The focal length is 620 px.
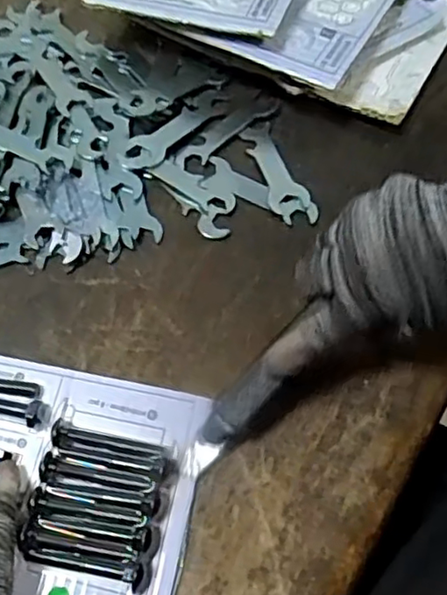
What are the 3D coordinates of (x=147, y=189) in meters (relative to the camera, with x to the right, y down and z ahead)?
(-0.057, -0.076, 0.460)

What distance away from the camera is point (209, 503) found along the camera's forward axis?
1.169 feet

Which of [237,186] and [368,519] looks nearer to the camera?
[368,519]

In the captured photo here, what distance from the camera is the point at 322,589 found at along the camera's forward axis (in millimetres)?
335

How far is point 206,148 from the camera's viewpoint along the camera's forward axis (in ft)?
1.572

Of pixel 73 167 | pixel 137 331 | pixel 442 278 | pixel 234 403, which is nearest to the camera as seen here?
pixel 442 278

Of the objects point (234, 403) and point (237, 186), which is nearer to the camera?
point (234, 403)

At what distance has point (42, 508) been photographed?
336mm

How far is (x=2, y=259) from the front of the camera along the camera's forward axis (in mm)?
429

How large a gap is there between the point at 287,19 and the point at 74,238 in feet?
0.750

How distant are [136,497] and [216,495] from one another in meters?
0.048

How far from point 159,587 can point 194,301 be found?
0.608 feet

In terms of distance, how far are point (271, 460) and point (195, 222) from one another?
0.179 metres

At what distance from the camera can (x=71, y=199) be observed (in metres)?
0.442

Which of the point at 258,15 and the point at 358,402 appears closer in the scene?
the point at 358,402

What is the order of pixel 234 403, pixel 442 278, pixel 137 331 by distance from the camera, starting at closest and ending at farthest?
pixel 442 278 < pixel 234 403 < pixel 137 331

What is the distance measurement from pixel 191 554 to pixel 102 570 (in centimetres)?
5.1

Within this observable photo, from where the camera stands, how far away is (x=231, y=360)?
0.397m

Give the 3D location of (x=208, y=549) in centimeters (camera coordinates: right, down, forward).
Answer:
(-0.9, 14.6, 34.3)

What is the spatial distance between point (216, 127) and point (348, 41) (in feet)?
0.358

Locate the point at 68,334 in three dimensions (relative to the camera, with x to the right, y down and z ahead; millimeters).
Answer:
(-104, 26, 407)

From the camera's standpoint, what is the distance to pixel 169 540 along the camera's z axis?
1.124 ft

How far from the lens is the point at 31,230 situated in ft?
1.426
